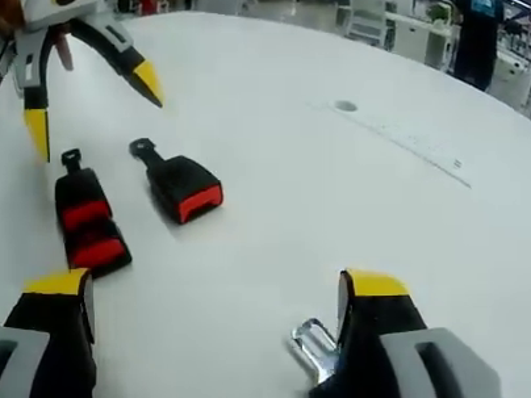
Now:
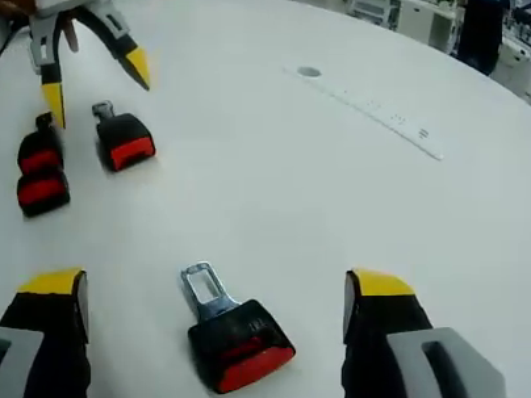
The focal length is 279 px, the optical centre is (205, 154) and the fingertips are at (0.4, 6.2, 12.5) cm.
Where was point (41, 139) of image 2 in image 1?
[78, 183]
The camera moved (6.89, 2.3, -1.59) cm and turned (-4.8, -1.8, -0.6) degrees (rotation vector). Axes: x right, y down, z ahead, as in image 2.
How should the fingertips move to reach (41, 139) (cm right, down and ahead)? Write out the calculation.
Match in image 1: (78, 183)
Lens distortion: too large to triangulate
Estimated depth ~ 26.7 cm
Right of the camera ~ -18.0 cm
Down from the camera ~ -1.6 cm
Offset = (right, down, depth) - fingertips = (-18.0, -1.6, 26.7) - (0.4, 6.2, 12.5) = (-18.4, -7.8, 14.2) cm
Would closing now pinch that exact spot? no
